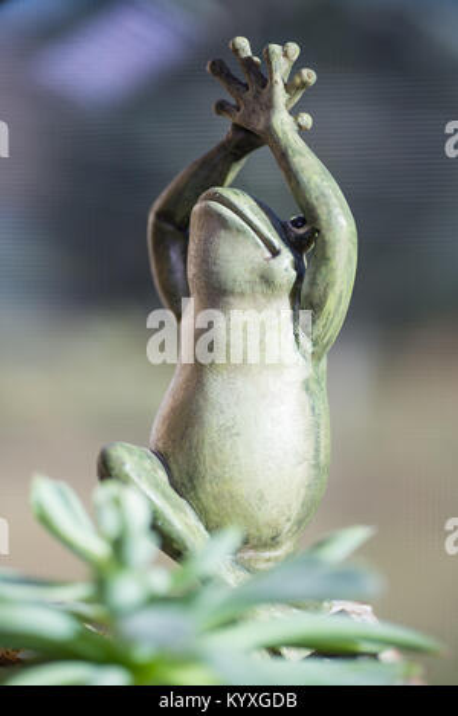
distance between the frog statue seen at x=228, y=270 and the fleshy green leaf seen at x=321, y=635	181 millimetres
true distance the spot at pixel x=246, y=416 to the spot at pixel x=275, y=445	16 millimetres
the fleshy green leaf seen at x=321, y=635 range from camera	402 millimetres
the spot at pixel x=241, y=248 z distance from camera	541 millimetres
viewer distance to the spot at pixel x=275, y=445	533 millimetres
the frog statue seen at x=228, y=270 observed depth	541 millimetres
